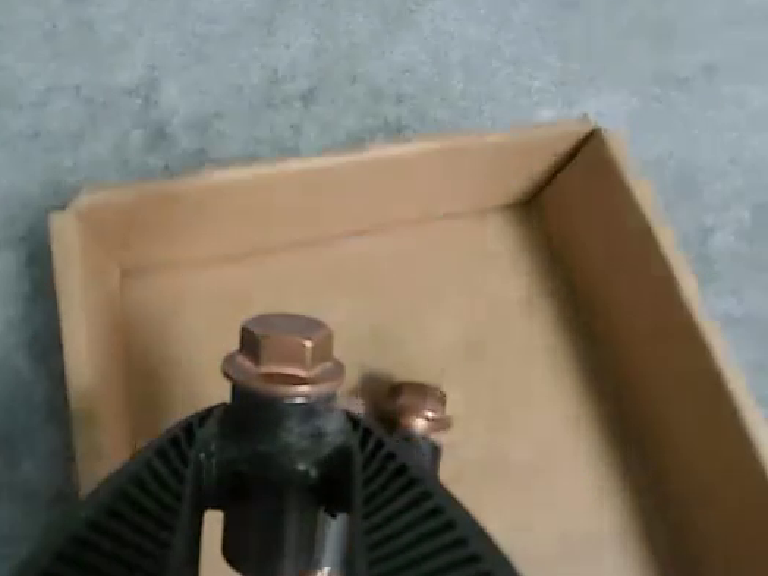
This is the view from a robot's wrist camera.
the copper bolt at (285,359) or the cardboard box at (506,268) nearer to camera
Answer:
The copper bolt.
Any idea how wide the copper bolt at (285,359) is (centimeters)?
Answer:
Approximately 2.0 centimeters.
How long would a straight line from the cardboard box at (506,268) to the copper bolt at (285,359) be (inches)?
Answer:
Approximately 4.9 inches.
